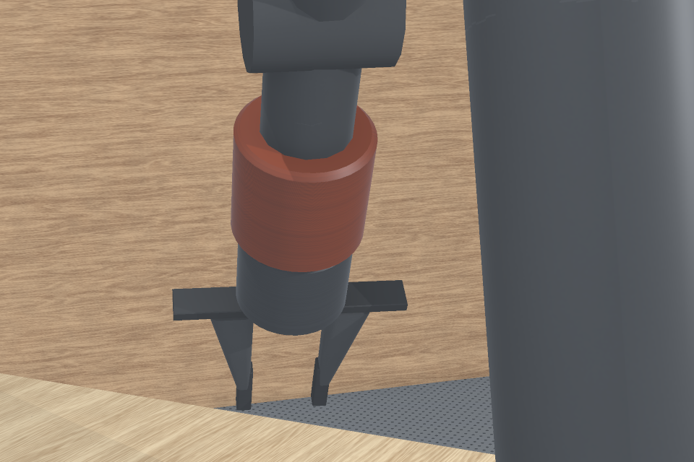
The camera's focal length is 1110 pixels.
From the camera, how far is the spot at column 408, row 32? Use a full sentence. Answer: The z-distance from the camera to the spot at column 408, row 32 is 3558 mm.
How far apart are the spot at column 591, row 234 and the spot at column 408, row 32 in real space, point to point? Use a full sentence. Answer: The vector from the spot at column 591, row 234 to the spot at column 408, row 32 has a length of 3446 mm.
Find the difference in distance from the camera, the spot at column 308, row 368 versus the spot at column 638, row 37. Use a full sentence. Answer: The spot at column 308, row 368 sits deeper in the scene than the spot at column 638, row 37, by 3503 mm.
Quick one: depth of the spot at column 271, row 162? Use a full sentence. Answer: In camera coordinates, the spot at column 271, row 162 has a depth of 501 mm.
I need to know which of the spot at column 82, row 50 and the spot at column 591, row 234 is farther from the camera. Use a full sentence. Answer: Of the spot at column 82, row 50 and the spot at column 591, row 234, the more distant from the viewpoint is the spot at column 82, row 50.
Estimate how far from the lens the spot at column 558, row 31 is. Use a full sentence. Answer: From the viewpoint of this photo, the spot at column 558, row 31 is 176 mm away.
Based on this photo, what's the distance between the spot at column 638, row 37 and the spot at column 558, row 31? Use a full sentence. Answer: The estimated distance from the spot at column 558, row 31 to the spot at column 638, row 37 is 12 mm.
Estimate the real-world distance between the spot at column 82, row 50 and the spot at column 308, row 368. Use a full sentence. Answer: A straight line from the spot at column 82, row 50 to the spot at column 308, row 368 would be 1250 mm long.
